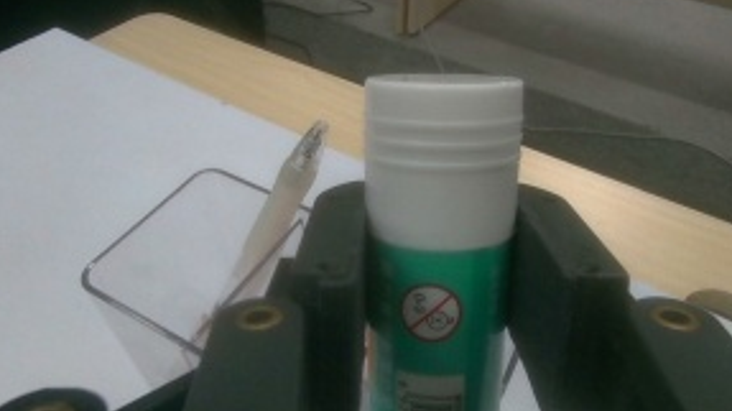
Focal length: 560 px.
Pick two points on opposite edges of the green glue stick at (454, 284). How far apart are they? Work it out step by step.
Actual size ≈ 1.9 cm
Edge pixels: (376, 284), (503, 284)
Size in the image = 503 − 376 = 127 px
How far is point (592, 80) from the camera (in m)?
1.65
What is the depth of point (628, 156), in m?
1.42
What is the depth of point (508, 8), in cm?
195.2
